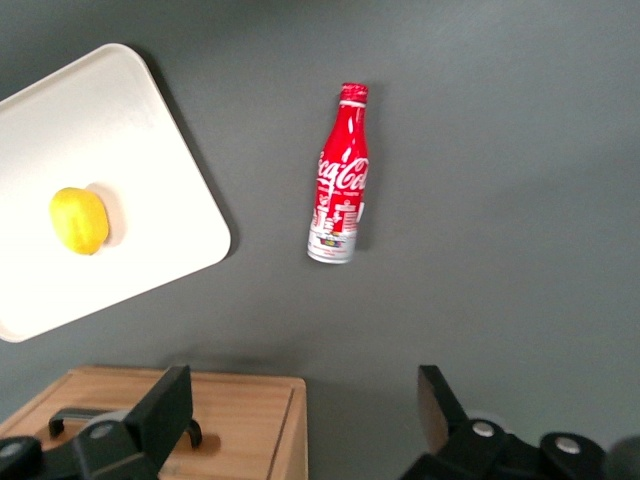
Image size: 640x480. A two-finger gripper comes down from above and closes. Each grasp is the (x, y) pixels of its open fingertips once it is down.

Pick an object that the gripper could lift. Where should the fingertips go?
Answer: [[67, 184], [97, 254]]

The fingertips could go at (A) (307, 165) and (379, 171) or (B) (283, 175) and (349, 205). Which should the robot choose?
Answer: A

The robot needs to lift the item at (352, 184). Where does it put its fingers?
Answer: [[309, 170], [375, 180]]

